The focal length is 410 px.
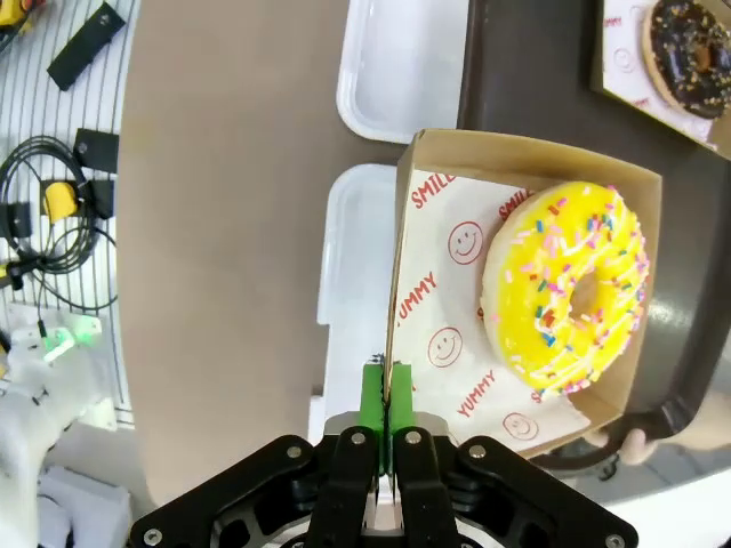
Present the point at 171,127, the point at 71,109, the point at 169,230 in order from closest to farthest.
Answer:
the point at 171,127
the point at 169,230
the point at 71,109

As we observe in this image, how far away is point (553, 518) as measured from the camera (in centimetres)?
7.1

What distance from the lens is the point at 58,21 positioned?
0.449 m

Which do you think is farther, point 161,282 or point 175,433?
point 175,433

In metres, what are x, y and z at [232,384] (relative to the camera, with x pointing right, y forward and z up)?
(-0.171, 0.498, -0.130)

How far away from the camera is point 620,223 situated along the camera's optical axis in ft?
0.479

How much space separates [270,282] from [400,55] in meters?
0.292

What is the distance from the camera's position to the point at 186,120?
403 mm

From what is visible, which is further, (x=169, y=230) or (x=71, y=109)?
(x=71, y=109)

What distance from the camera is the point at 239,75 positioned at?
0.395m

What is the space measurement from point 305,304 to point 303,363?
0.078m

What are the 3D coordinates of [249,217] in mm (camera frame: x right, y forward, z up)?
(-129, 441, 71)

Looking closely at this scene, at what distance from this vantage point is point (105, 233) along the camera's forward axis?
56.4 cm

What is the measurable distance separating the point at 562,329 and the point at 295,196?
348 millimetres

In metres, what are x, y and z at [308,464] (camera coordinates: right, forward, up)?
(-0.014, 0.094, -0.045)

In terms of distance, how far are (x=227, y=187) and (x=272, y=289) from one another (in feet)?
0.413

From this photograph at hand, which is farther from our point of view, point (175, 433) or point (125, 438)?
point (125, 438)

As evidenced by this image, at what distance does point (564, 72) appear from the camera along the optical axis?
0.236m

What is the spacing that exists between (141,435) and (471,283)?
552mm

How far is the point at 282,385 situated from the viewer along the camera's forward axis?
503 mm

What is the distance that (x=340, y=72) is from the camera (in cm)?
40.3

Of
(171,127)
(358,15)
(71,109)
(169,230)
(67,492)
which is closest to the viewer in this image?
(358,15)

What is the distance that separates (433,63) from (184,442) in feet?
1.912
